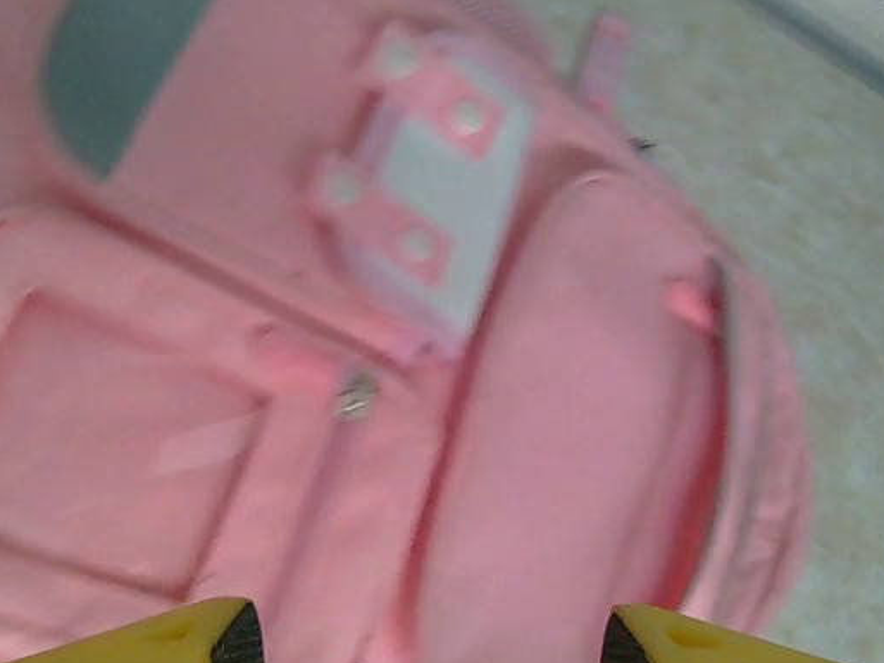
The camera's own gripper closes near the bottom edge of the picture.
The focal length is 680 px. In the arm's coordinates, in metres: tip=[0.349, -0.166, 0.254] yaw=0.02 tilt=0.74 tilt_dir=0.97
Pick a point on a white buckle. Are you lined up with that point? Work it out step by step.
White buckle: at (429, 185)
Going straight down, the gripper lands at: (235, 548)
Offset right in the image: about 0.064 m
Offset up in the image: about 0.127 m
Image right, in the arm's axes = (cos(yaw), sin(yaw)) = (cos(0.02), sin(0.02)) = (1.000, 0.020)
Image up, in the arm's axes = (-sin(yaw), cos(yaw)) = (-0.020, 1.000)
Move = offset right * image right + offset up * image up = 0.064 * (1.000, 0.020) + 0.127 * (-0.020, 1.000) = (0.061, 0.128) m
Goal = tip + move = (0.349, -0.166) + (0.061, 0.128) = (0.410, -0.038) m
Length of the move = sqrt(0.061^2 + 0.128^2) = 0.142 m
Lined up (within 0.02 m)? 0.142 >= 0.02, so no
